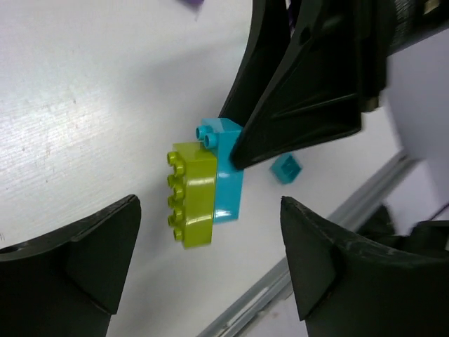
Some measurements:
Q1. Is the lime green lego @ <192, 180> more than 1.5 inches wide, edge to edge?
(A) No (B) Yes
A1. (A) No

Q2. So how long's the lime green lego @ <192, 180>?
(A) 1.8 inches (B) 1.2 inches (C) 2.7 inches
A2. (C) 2.7 inches

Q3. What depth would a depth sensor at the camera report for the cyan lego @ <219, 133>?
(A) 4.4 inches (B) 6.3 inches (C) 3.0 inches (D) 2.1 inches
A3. (B) 6.3 inches

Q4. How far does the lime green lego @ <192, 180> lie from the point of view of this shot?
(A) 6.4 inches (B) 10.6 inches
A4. (A) 6.4 inches

